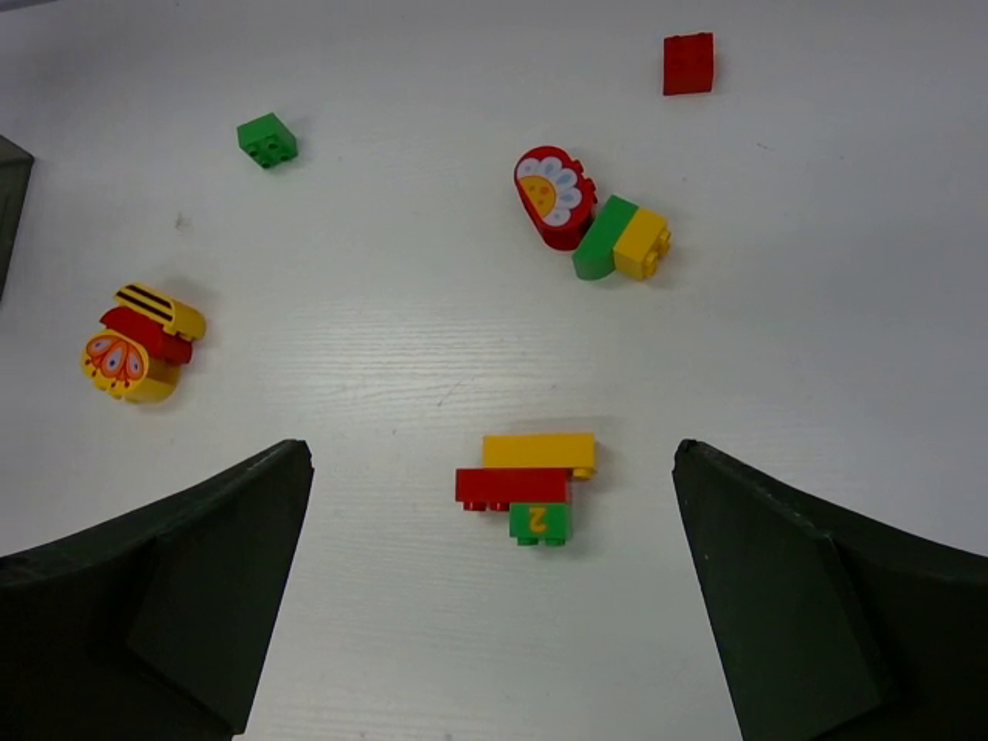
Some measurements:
Q1. Compared to the yellow brick at (x=561, y=448), is the small green brick at (x=266, y=138) more to the left or to the right in this photo?
A1. left

Q2. Hey, in this wrist-cam shot, is the small green brick at (x=266, y=138) down or up from the yellow brick at (x=561, y=448)?
A2. up

Q3. If the gripper moves 0.4 m forward, will its fingertips undershoot the small green brick at (x=266, y=138)? (Y/N)
A3. N

